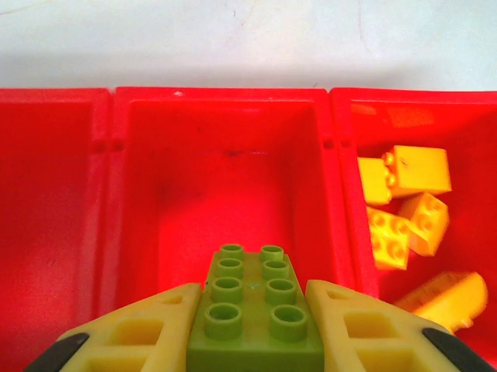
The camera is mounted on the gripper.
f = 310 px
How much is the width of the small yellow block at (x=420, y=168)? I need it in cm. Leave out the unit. 4.1
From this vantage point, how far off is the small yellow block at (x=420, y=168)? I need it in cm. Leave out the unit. 21.7
